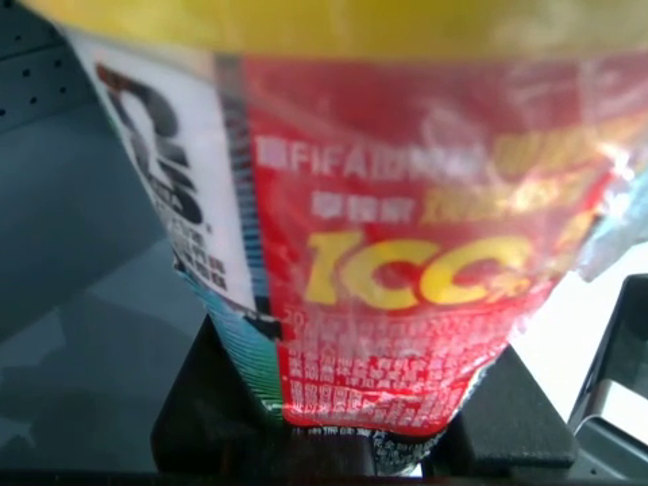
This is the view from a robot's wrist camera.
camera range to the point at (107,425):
0.227 meters
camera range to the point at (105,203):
0.313 meters
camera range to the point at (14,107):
0.310 meters
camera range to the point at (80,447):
0.216 meters
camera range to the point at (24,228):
0.278 meters
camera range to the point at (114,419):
0.230 meters
